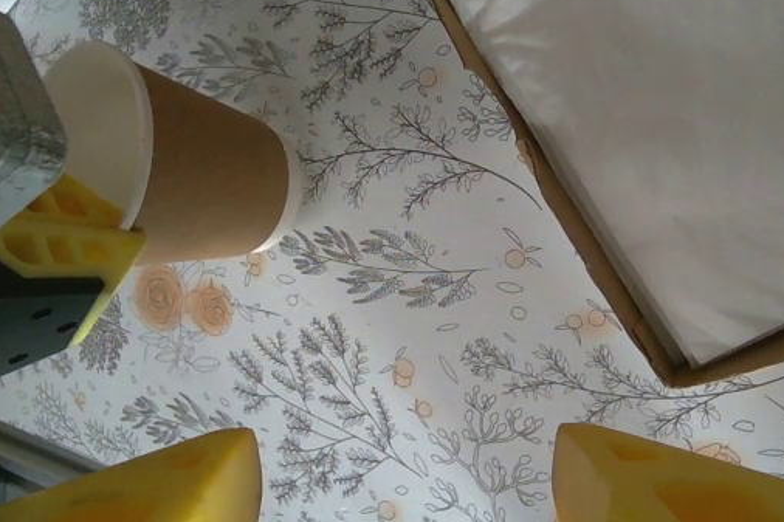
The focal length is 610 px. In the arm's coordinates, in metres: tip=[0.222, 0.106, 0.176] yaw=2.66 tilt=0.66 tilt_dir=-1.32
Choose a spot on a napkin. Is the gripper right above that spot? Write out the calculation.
Napkin: at (643, 54)
Spot straight below the gripper: (594, 321)
Offset right in the image ≈ 0.024 m
Offset up in the image ≈ 0.094 m
Image right, in the arm's axes = (cos(yaw), sin(yaw)) = (cos(2.66), sin(2.66)) = (-0.886, 0.463)
Image up, in the arm's axes = (-sin(yaw), cos(yaw)) = (-0.463, -0.886)
Move = offset right · image right + offset up · image up = 0.024 · (-0.886, 0.463) + 0.094 · (-0.463, -0.886) = (-0.065, -0.072) m
Target = tip + move = (0.222, 0.106) + (-0.065, -0.072) = (0.157, 0.034) m
Distance to move = √((-0.065)² + (-0.072)²) = 0.097 m
Lined up (within 0.02 m)? 0.097 ≥ 0.02, so no
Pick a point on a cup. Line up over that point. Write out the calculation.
Cup: at (209, 171)
Spot straight below the gripper: (594, 321)
Offset right in the image ≈ -0.124 m
Offset up in the image ≈ 0.062 m
Image right, in the arm's axes = (cos(yaw), sin(yaw)) = (cos(2.66), sin(2.66)) = (-0.886, 0.463)
Image up, in the arm's axes = (-sin(yaw), cos(yaw)) = (-0.463, -0.886)
Move = offset right · image right + offset up · image up = -0.124 · (-0.886, 0.463) + 0.062 · (-0.463, -0.886) = (0.081, -0.112) m
Target = tip + move = (0.222, 0.106) + (0.081, -0.112) = (0.303, -0.006) m
Distance to move = √(0.081² + (-0.112)²) = 0.138 m
Lined up already (within 0.02 m)? 0.138 ≥ 0.02, so no
